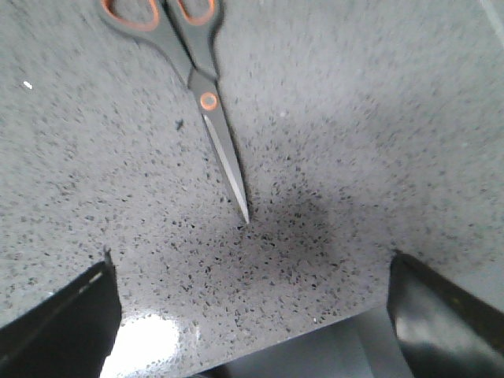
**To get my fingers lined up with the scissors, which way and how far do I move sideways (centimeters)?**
4.7 cm left.

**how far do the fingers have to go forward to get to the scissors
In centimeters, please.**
17.7 cm.

